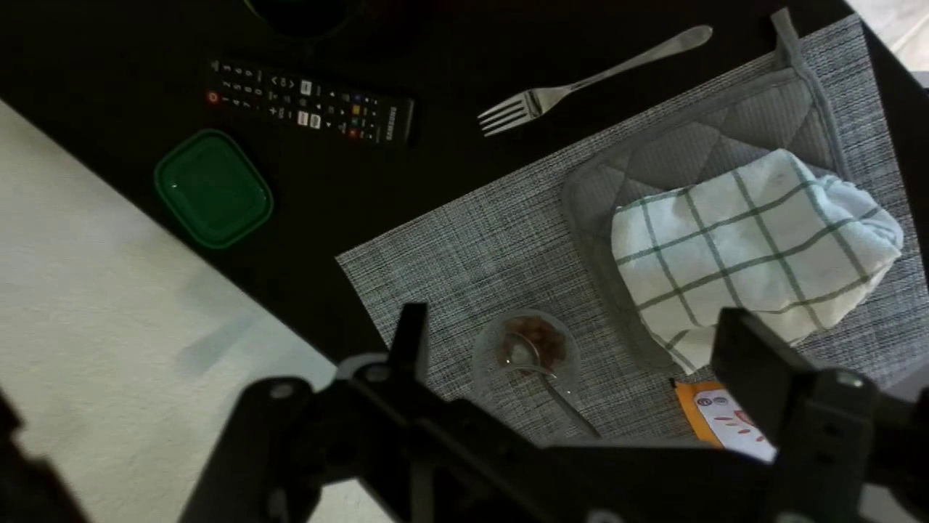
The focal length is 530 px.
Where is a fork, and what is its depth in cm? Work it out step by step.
Location: (551, 95)
Endpoints: (480, 126), (708, 25)
Apparent span = √((708 − 480)² + (126 − 25)²) = 249 px
True span ≈ 18.1 cm
Distance from the camera = focal length × true span / apparent span = 530 × 18.1 / 249 = 38.5 cm
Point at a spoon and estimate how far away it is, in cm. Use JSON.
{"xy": [561, 402], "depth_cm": 50.6}
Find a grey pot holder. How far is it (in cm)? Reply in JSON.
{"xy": [755, 116], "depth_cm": 39.8}
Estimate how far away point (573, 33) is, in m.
0.40
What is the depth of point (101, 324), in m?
0.38
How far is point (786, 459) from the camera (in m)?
0.08
